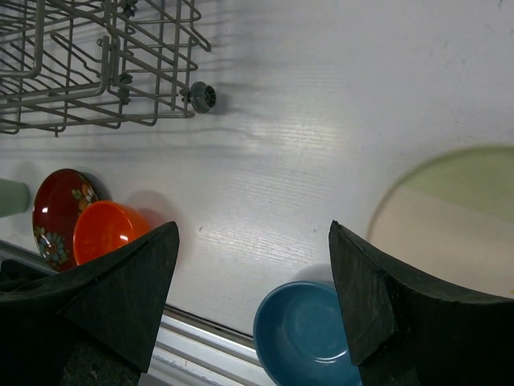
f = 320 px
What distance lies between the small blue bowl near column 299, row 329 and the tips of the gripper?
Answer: ~240mm
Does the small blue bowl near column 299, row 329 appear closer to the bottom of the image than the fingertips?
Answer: yes
